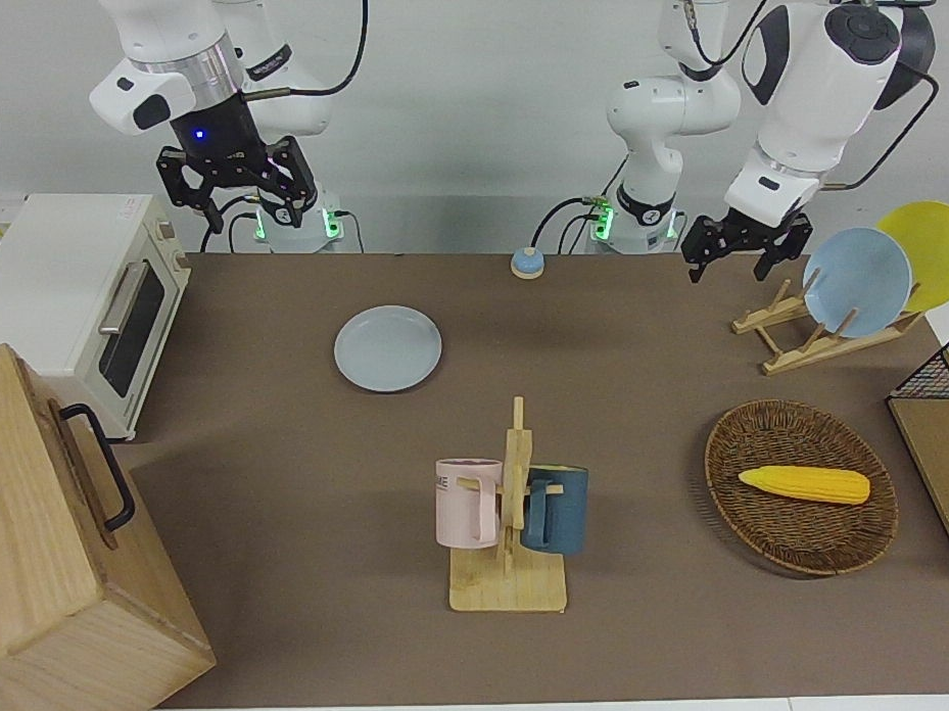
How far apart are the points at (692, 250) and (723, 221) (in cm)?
5.0
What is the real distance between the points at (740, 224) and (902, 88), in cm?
20.2
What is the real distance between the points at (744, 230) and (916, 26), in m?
0.250
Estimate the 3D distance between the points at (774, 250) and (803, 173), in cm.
15.1
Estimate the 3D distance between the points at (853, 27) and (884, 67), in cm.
4.7
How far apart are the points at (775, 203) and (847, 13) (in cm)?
17.4
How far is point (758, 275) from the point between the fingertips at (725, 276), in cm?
4.3
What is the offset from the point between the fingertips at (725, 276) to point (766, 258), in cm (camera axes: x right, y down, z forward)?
4.4, -1.9, -2.4
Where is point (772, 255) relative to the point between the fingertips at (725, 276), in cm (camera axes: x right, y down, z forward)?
4.3, -2.0, -4.5
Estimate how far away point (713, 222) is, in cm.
76.5
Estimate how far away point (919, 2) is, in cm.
64.5
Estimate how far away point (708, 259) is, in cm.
80.3
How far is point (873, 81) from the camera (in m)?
0.575
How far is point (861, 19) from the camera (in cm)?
56.3
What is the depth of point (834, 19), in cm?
56.6
